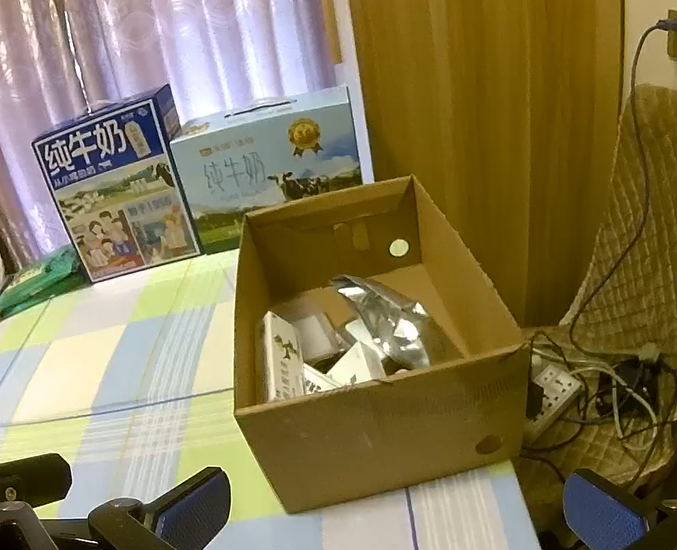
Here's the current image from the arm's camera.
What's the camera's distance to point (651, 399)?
735 millimeters.
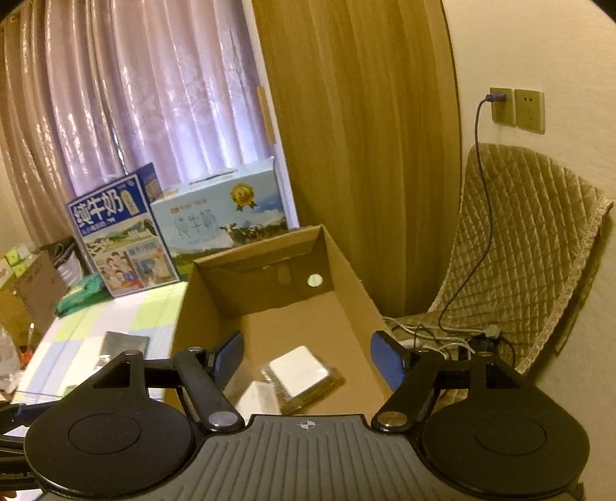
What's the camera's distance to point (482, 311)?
651 millimeters.
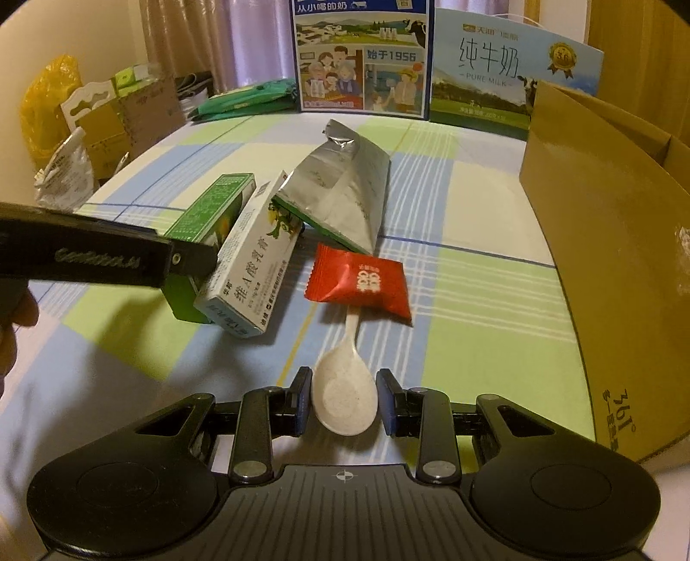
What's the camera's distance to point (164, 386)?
172 millimeters.
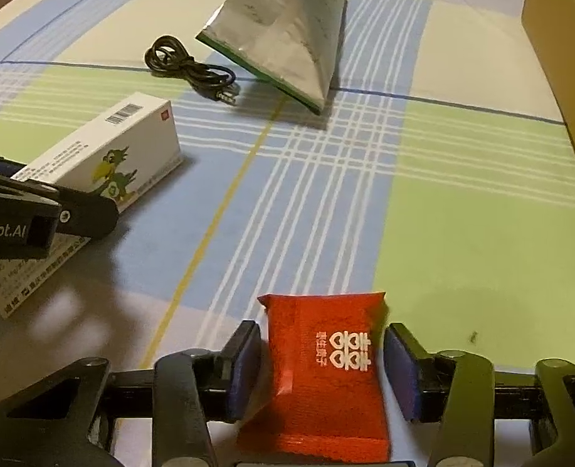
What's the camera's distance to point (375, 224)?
213 millimeters.
